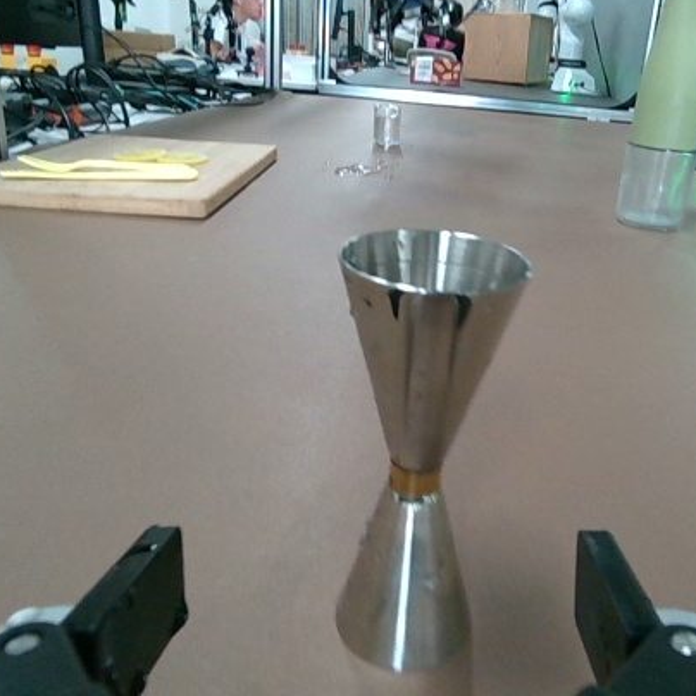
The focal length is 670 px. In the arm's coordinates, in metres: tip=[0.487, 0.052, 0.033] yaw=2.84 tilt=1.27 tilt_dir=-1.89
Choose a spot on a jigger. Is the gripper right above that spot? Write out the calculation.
Jigger: pixel (416, 364)
Spot straight below the gripper: (377, 678)
Offset right in the image ≈ 0.006 m
Offset up in the image ≈ 0.013 m
Image right, in the arm's axes = (cos(yaw), sin(yaw)) = (cos(2.84), sin(2.84)) = (-0.955, 0.297)
Image up, in the arm's axes = (-sin(yaw), cos(yaw)) = (-0.297, -0.955)
Move = offset right · image right + offset up · image up = 0.006 · (-0.955, 0.297) + 0.013 · (-0.297, -0.955) = (-0.010, -0.011) m
New position = tip + move = (0.487, 0.052) + (-0.010, -0.011) = (0.477, 0.041) m
Distance to move = √((-0.010)² + (-0.011)²) = 0.015 m
Lined up (within 0.02 m)? 0.015 < 0.02, so yes
